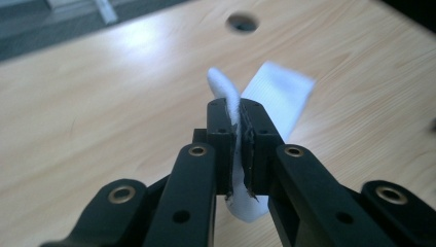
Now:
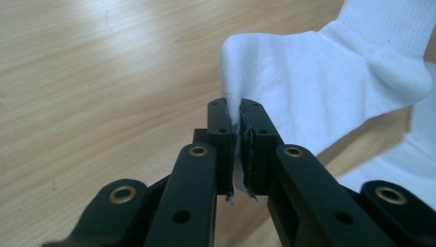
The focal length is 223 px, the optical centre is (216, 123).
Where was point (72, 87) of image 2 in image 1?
[28, 229]
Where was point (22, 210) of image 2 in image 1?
out of view
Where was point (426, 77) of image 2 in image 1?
out of view
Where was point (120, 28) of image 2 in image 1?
[90, 140]
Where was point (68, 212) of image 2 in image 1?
out of view
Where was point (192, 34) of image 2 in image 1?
[163, 150]
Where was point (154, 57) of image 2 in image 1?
hidden
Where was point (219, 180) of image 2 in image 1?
on the gripper
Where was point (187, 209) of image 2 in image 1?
on the gripper
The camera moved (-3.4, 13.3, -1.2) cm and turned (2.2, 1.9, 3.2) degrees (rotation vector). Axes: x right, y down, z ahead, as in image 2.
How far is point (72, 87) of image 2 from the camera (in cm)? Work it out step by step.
Match in image 1: (28, 229)
Lens distortion: small
With the camera's turn undone = (28, 229) rotated by (-2.2, -1.9, -3.2) degrees = (18, 254)
Parallax in y = 254 - 87 = 167 px
Pixels from centre = 254 - 123 = 131 px
Depth = (focal length * move down - pixels from centre * move ahead) / parallax = (223 * 13.3 - 131 * (-1.2)) / 167 = (2965.9 - (-157.2)) / 167 = 3123.1 / 167 = 18.7 cm
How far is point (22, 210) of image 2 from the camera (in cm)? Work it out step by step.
Match in image 1: out of view, so can't triangulate
Depth ~ 13.5 cm
